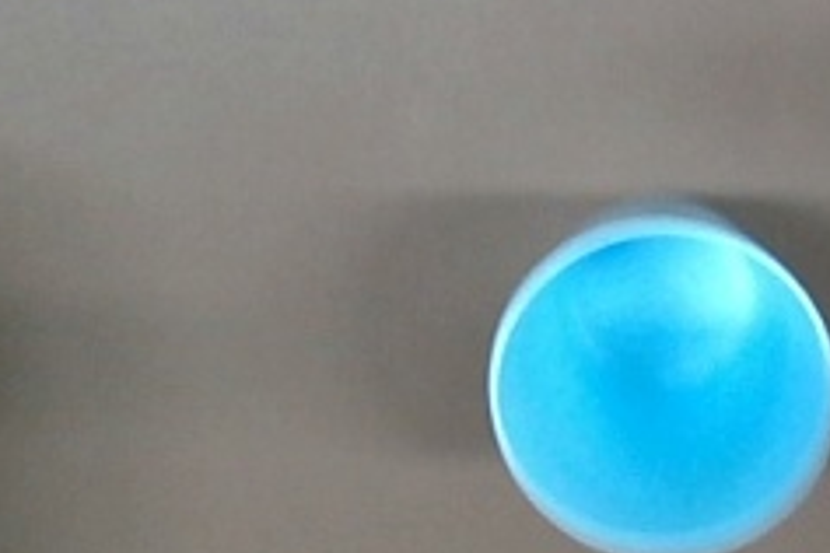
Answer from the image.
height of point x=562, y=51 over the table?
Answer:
0 mm
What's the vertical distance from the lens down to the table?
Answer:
369 mm
